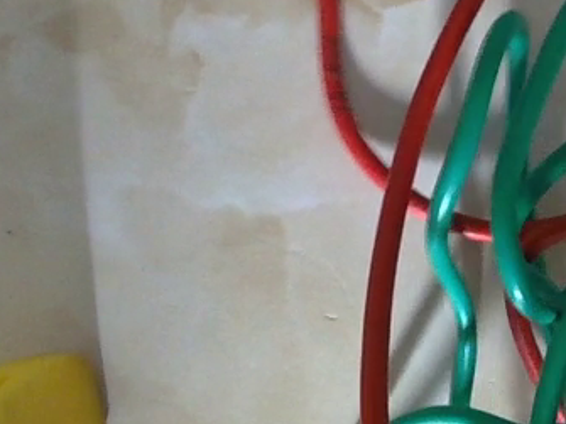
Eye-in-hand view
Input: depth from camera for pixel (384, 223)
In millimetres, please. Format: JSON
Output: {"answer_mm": 93}
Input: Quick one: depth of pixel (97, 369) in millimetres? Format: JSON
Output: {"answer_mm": 100}
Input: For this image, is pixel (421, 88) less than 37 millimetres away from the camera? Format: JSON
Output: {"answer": false}
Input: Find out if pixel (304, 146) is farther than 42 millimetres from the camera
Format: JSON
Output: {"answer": true}
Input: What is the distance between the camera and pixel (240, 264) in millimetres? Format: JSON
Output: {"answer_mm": 100}
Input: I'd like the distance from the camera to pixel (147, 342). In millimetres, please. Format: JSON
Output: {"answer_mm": 100}
